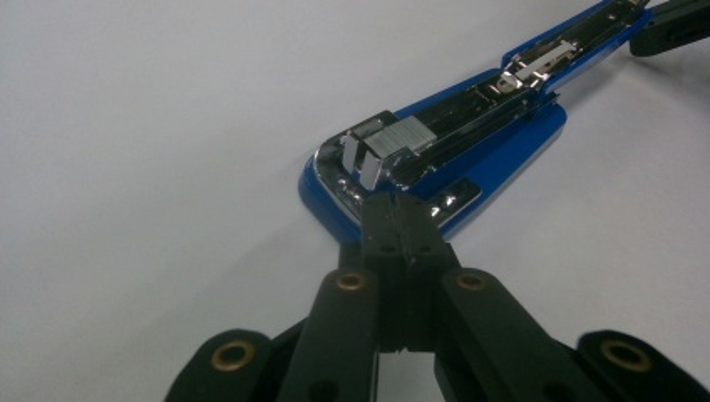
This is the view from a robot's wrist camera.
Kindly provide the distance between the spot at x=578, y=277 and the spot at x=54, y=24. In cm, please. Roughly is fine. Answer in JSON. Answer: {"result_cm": 27}
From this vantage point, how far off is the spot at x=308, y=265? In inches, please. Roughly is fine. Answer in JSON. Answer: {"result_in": 5}
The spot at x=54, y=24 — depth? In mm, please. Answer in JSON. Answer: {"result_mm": 183}
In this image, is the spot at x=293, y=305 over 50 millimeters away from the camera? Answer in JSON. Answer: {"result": true}
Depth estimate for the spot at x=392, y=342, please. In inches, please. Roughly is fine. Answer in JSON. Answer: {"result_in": 3}
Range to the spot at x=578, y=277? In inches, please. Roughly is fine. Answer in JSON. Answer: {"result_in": 5}
